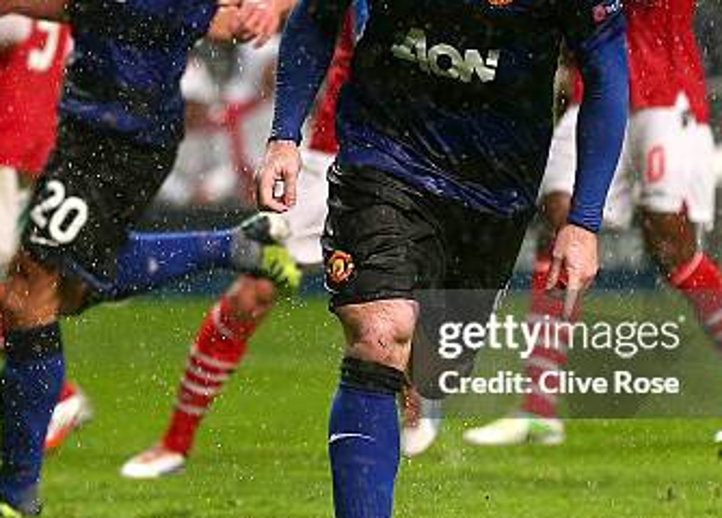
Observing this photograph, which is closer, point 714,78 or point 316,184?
point 316,184

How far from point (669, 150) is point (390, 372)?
7.98m

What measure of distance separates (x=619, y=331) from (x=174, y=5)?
26.4 ft

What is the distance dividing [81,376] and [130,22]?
9.14 metres

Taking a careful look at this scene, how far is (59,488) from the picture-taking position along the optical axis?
61.4ft

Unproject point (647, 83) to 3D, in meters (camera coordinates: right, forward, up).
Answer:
(0.93, 21.07, 0.57)

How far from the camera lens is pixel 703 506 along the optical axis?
17.3m

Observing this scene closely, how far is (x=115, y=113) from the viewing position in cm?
1762

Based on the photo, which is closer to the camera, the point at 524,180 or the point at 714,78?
the point at 524,180

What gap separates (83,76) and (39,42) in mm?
3951

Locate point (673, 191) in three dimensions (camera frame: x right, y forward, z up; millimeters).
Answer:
(1005, 20917, 219)

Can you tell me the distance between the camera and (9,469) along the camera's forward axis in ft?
55.8

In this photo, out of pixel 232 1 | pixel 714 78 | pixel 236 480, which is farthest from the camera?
pixel 714 78

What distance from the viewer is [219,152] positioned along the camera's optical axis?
33.2 meters

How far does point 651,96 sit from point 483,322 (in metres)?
6.79

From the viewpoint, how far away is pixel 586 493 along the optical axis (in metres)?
18.1

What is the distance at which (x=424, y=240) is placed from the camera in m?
13.4

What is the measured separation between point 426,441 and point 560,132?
3.65ft

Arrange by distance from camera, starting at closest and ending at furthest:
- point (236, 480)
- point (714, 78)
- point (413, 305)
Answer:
point (413, 305)
point (236, 480)
point (714, 78)

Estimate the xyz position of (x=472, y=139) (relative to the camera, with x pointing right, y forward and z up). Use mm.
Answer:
(233, 13579, 251)

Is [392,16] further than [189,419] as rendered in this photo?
No

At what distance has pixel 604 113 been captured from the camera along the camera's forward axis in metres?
13.1

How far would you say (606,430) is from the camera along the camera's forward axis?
2152cm
